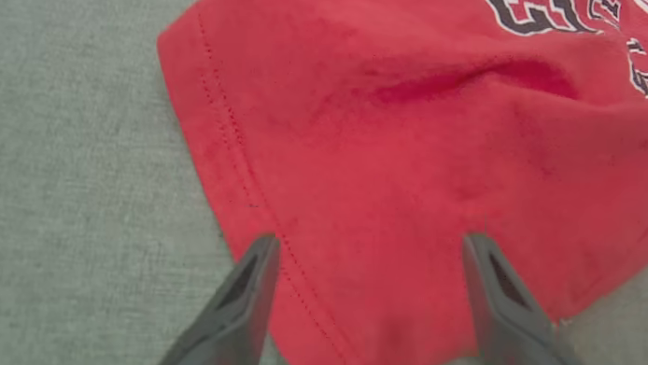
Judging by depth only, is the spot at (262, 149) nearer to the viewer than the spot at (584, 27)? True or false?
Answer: true
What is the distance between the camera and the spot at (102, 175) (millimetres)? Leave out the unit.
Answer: 155
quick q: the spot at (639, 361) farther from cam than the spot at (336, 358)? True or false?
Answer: true
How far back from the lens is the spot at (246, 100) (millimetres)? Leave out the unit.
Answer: 173
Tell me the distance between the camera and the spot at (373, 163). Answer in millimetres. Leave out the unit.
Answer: 165
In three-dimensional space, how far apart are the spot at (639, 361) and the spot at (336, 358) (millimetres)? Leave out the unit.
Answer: 117
